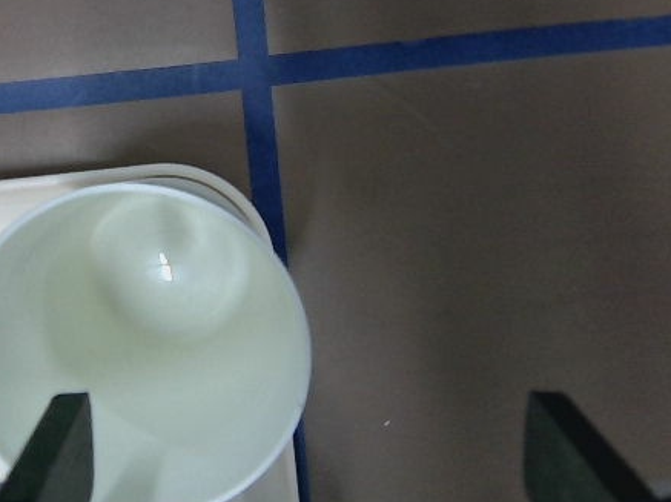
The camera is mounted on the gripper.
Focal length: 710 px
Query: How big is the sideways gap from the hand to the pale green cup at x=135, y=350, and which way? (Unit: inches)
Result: left 2.1 inches
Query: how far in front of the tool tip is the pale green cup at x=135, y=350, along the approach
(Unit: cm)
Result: ~7.1 centimeters
